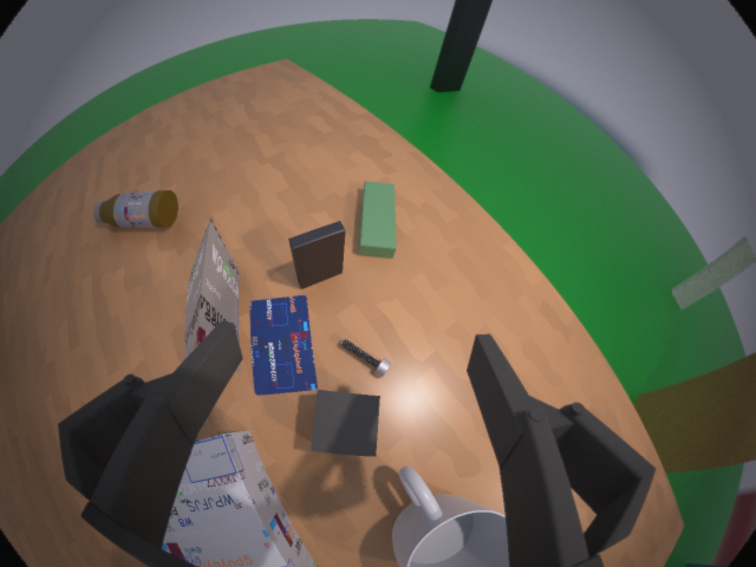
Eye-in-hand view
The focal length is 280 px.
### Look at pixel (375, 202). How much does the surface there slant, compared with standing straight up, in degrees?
90

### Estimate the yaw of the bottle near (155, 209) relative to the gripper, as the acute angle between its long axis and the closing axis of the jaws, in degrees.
1

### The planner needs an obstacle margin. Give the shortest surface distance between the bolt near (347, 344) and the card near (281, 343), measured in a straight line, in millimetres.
25

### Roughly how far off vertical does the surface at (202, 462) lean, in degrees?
90

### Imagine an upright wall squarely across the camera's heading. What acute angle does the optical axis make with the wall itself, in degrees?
28

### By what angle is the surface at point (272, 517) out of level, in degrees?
90

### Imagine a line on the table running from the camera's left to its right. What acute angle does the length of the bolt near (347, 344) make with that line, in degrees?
32

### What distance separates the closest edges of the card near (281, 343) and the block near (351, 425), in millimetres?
5

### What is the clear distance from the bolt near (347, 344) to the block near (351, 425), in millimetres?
19

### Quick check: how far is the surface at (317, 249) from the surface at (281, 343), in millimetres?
87

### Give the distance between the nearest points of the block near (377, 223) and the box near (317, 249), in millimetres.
23

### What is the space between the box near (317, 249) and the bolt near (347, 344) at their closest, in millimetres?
60

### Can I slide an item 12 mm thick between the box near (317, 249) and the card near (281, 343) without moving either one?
no

